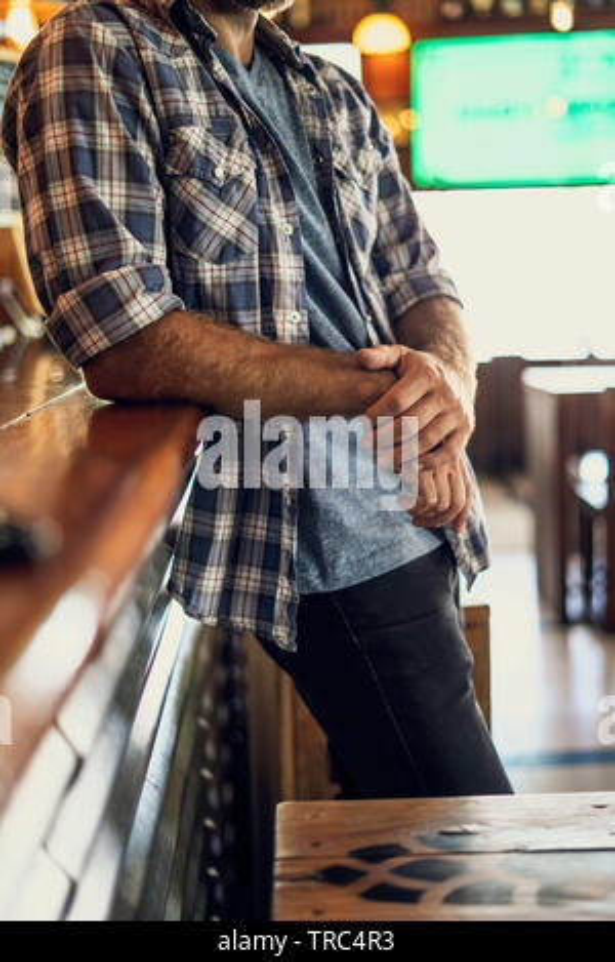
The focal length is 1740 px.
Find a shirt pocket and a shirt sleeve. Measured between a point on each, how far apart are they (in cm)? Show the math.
Shirt pocket: at (210, 195), depth ≈ 167.5 cm
Shirt sleeve: at (402, 236), depth ≈ 197.9 cm
Gap in the image plane ≈ 20.2 cm
Depth gap = 197.9 − 167.5 = 30.4 cm
Distance = √(gap in the image plane² + depth gap²) = √(20.2² + 30.4²) = 36.5 cm
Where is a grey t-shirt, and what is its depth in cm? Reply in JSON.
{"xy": [335, 325], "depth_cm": 180.8}
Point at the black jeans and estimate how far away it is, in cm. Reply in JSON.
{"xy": [396, 686], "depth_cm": 173.9}
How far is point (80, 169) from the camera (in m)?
1.59
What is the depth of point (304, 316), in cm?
172.2
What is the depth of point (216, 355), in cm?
162.1
